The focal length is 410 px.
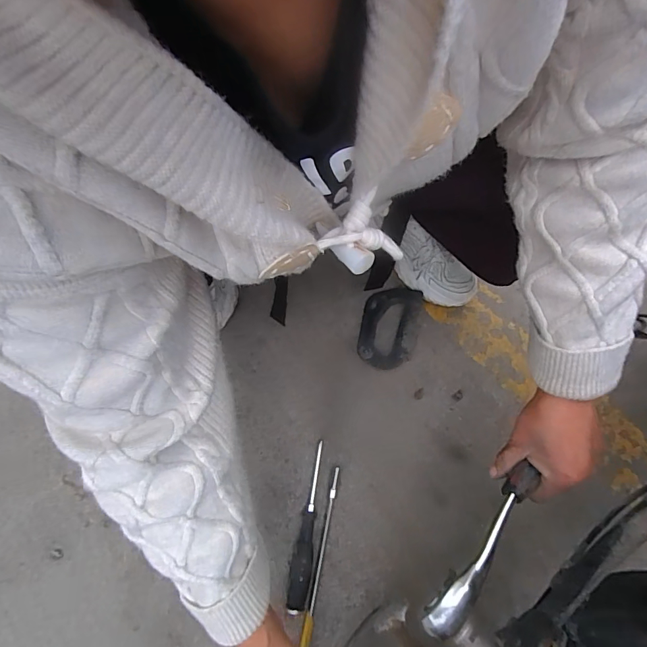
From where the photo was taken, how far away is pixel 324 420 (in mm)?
638

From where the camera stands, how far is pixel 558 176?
31.5 cm

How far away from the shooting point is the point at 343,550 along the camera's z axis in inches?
22.10

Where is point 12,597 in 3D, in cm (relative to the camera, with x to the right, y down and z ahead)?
(-41.2, 36.4, 54.4)

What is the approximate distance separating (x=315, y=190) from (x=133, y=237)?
11.6 cm

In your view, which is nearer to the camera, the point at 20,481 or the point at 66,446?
the point at 66,446

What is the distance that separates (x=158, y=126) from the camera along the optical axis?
0.502 feet

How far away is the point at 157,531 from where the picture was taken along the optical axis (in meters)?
0.34

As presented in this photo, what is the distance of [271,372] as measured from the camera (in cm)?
65.9

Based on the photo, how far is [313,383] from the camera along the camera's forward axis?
2.173 feet

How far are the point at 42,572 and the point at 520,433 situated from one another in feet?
2.10

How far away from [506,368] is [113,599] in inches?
26.04

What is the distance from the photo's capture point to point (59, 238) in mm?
177

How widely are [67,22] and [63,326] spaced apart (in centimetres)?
15.0

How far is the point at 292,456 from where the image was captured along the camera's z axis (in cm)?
61.2

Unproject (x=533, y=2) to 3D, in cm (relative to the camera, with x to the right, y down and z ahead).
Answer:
(8.8, -13.4, 17.1)

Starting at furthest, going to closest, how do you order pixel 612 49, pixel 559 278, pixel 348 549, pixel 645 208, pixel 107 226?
pixel 348 549 > pixel 559 278 > pixel 645 208 > pixel 612 49 > pixel 107 226

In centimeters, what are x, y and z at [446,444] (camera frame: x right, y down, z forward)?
(18.9, 18.6, 63.1)

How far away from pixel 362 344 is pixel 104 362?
0.47 meters

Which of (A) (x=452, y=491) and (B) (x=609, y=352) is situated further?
(A) (x=452, y=491)

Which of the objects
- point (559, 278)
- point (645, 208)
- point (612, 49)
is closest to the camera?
point (612, 49)

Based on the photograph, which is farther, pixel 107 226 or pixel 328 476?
pixel 328 476

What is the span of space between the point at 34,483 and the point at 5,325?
527mm
